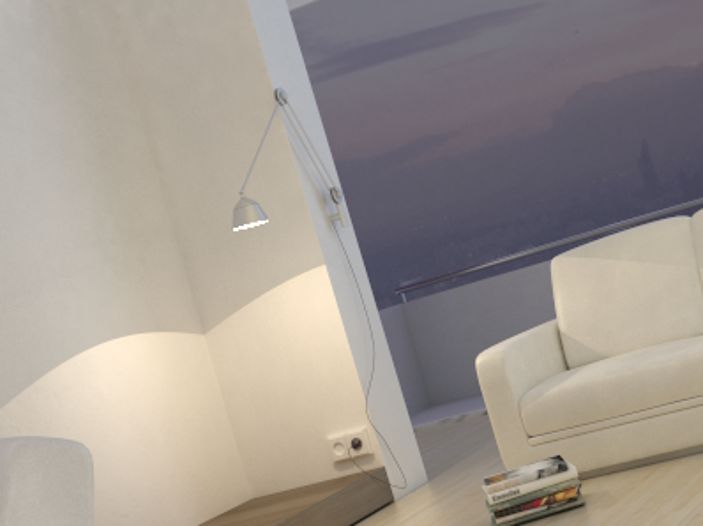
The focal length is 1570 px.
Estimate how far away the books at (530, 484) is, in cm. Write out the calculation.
Endpoints: (483, 494), (577, 469)
Actual span ≈ 33.9 cm
Apparent span = √((577 - 483)² + (494 - 469)²) = 97 px
Depth = focal length × actual span / apparent span = 1570 × 33.9 / 97 = 548.7 cm
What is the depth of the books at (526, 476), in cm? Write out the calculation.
Endpoints: (484, 487), (565, 461)
Actual span ≈ 29.6 cm
Apparent span = √((565 - 484)² + (487 - 461)²) = 85 px
Depth = focal length × actual span / apparent span = 1570 × 29.6 / 85 = 546.7 cm
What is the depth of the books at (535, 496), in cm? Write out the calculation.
Endpoints: (492, 514), (578, 486)
Actual span ≈ 31.7 cm
Apparent span = √((578 - 492)² + (514 - 486)²) = 90 px
Depth = focal length × actual span / apparent span = 1570 × 31.7 / 90 = 553.0 cm
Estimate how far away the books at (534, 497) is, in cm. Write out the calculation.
Endpoints: (492, 513), (578, 487)
Actual span ≈ 31.6 cm
Apparent span = √((578 - 492)² + (513 - 487)²) = 90 px
Depth = focal length × actual span / apparent span = 1570 × 31.6 / 90 = 551.2 cm
